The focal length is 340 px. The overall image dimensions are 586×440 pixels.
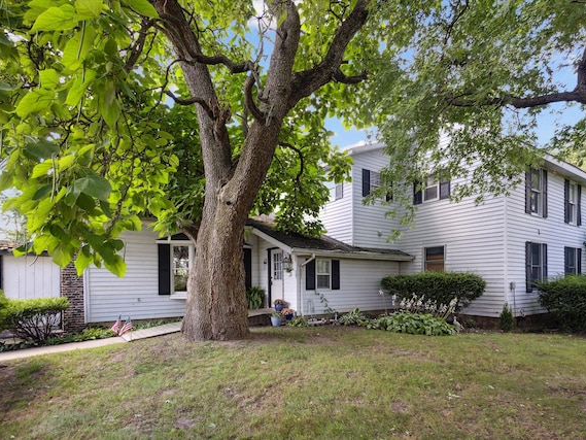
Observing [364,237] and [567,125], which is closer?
[567,125]

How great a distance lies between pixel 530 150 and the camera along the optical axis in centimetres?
717

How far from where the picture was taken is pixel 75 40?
1.29 metres

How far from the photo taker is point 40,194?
4.23 feet

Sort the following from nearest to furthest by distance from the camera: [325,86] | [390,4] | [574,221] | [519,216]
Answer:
[390,4]
[325,86]
[519,216]
[574,221]

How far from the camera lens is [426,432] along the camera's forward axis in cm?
339

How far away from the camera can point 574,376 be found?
5400mm

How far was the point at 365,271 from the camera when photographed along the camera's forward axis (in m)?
12.5

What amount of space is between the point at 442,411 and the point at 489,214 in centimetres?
885

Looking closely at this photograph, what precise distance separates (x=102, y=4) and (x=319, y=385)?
465cm

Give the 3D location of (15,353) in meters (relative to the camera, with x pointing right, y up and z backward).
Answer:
(-5.98, -2.89, -7.27)

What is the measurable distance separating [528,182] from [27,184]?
542 inches

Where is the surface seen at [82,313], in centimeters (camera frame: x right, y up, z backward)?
(-584, -261, -936)

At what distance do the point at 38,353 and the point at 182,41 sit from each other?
22.4 ft

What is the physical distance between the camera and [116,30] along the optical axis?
1.40 m

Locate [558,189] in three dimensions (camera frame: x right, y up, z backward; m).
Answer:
(10.15, 1.18, -12.76)

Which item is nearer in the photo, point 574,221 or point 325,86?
point 325,86

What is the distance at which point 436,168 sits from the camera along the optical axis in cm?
814

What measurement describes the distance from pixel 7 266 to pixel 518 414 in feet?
39.4

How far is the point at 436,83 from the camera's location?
544 cm

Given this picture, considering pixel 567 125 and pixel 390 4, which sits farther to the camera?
pixel 567 125

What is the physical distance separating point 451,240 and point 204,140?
9270 mm

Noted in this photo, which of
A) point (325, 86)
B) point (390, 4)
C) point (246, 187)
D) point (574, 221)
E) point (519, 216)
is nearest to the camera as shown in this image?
point (390, 4)
